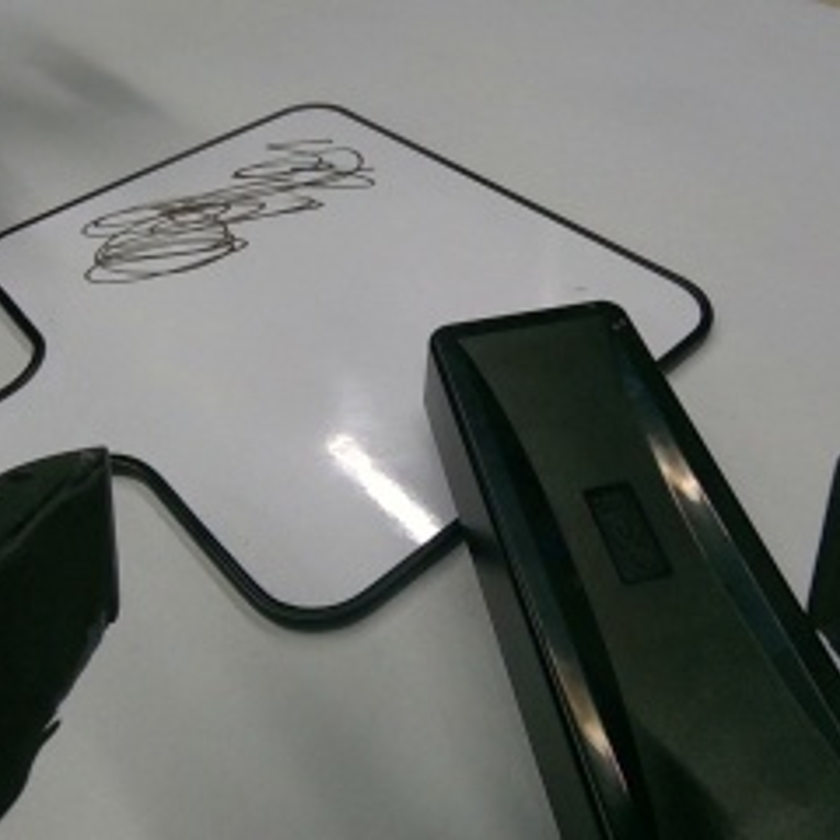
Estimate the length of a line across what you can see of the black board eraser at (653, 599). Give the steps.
Physical size ≈ 5.2 cm
Edge pixels: (514, 683), (758, 538)
Size in the image = √((758 - 514)² + (683 - 538)²) = 284 px
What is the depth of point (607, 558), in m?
0.139
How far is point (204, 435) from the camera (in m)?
0.204
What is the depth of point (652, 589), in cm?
13.4
